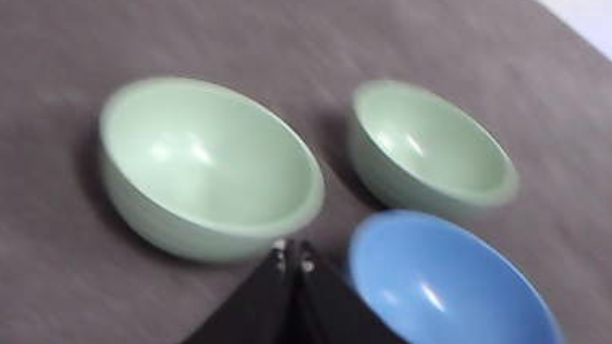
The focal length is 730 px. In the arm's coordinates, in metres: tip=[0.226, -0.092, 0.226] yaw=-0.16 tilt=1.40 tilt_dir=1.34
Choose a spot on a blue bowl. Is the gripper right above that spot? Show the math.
Blue bowl: at (458, 306)
Spot straight below the gripper: below the image
Error right in the image ≈ 0.200 m
Error up in the image ≈ 0.248 m
Image right, in the arm's axes = (cos(yaw), sin(yaw)) = (cos(-0.16), sin(-0.16)) = (0.987, -0.159)
Image up, in the arm's axes = (-sin(yaw), cos(yaw)) = (0.159, 0.987)
Move = error right * image right + error up * image up = 0.200 * (0.987, -0.159) + 0.248 * (0.159, 0.987) = (0.237, 0.213) m
Target = tip + move = (0.226, -0.092) + (0.237, 0.213) = (0.463, 0.121) m
Distance to move = sqrt(0.237^2 + 0.213^2) = 0.319 m
Lined up (within 0.02 m)? 0.319 >= 0.02, so no
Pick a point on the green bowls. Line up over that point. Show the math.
Green bowls: at (209, 167)
Spot straight below the gripper: below the image
Error right in the image ≈ 0.020 m
Error up in the image ≈ 0.305 m
Image right, in the arm's axes = (cos(yaw), sin(yaw)) = (cos(-0.16), sin(-0.16)) = (0.987, -0.159)
Image up, in the arm's axes = (-sin(yaw), cos(yaw)) = (0.159, 0.987)
Move = error right * image right + error up * image up = 0.020 * (0.987, -0.159) + 0.305 * (0.159, 0.987) = (0.068, 0.298) m
Target = tip + move = (0.226, -0.092) + (0.068, 0.298) = (0.294, 0.206) m
Distance to move = sqrt(0.068^2 + 0.298^2) = 0.306 m
Lined up before moving (within 0.02 m)? 0.306 >= 0.02, so no
